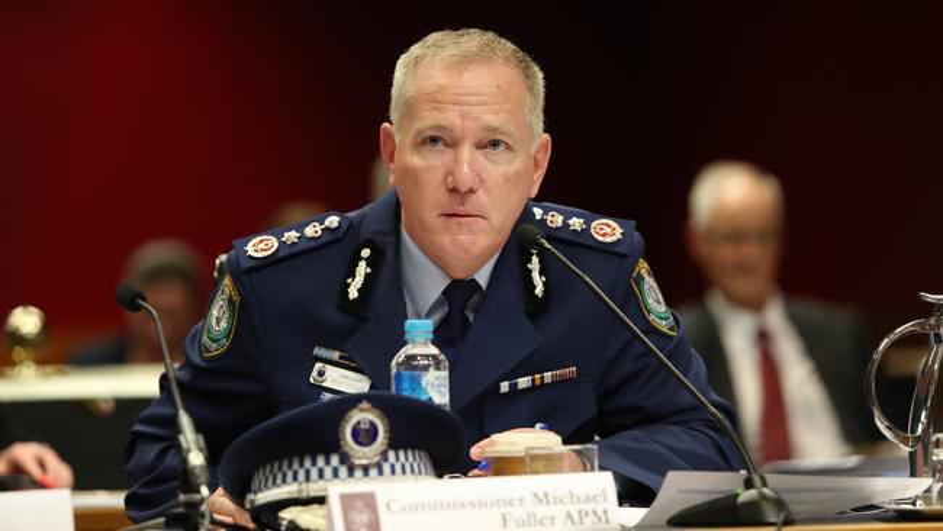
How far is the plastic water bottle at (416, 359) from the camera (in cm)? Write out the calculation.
Edges: (421, 319), (421, 400)
Actual size: about 12.7 cm
Size in pixels = 400 - 319 = 81 px
Focal length: about 3560 px
Distance = focal length * actual size / size in pixels = 3560 * 12.7 / 81 = 558.2 cm
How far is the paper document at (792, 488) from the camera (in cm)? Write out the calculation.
Edges: (654, 501), (927, 488)
Actual size: about 35.7 cm
Size in pixels = sqrt((927 - 654)^2 + (501 - 488)^2) = 273 px
Distance = focal length * actual size / size in pixels = 3560 * 35.7 / 273 = 465.5 cm
